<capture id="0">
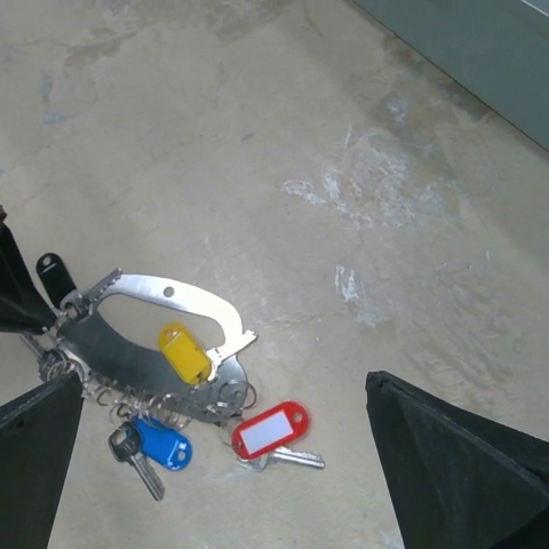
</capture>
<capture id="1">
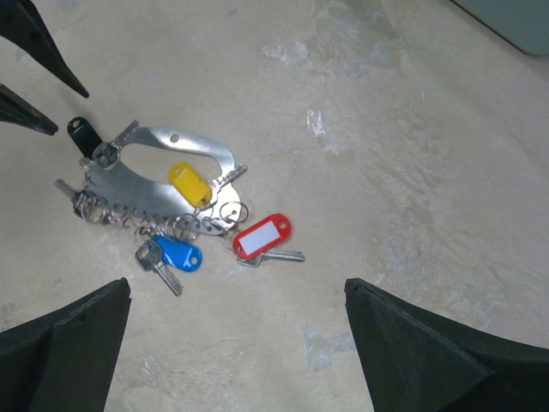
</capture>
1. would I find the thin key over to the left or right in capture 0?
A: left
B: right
A
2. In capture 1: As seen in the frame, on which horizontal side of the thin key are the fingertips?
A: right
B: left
A
